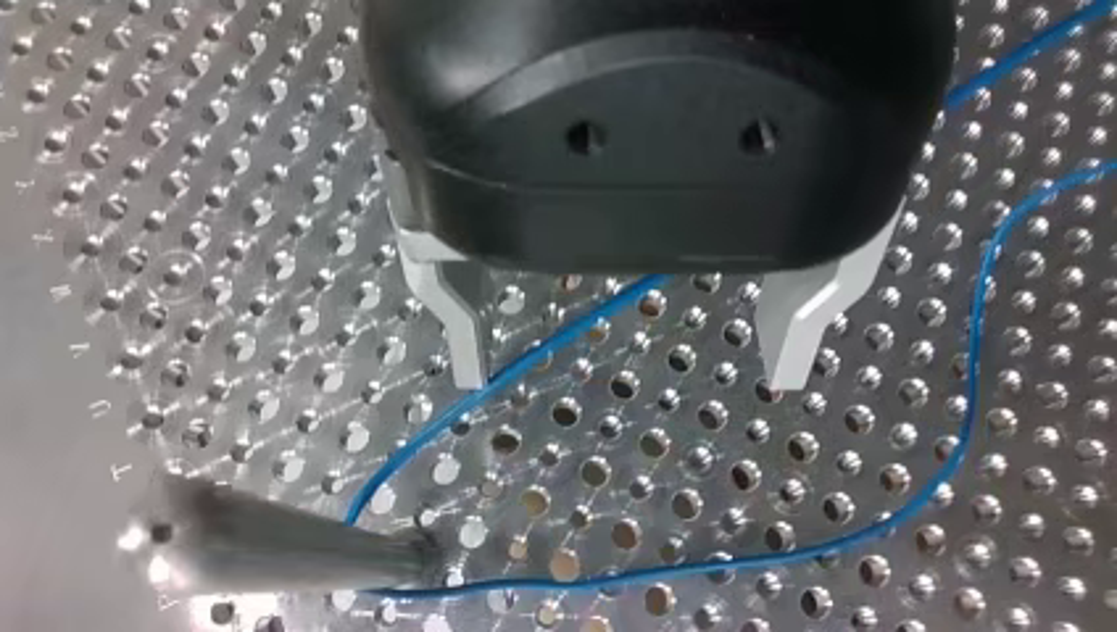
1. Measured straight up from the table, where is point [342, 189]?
0 mm.
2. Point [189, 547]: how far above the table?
155 mm.
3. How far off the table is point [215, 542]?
153 mm.
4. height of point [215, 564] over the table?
152 mm.
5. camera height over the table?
238 mm.
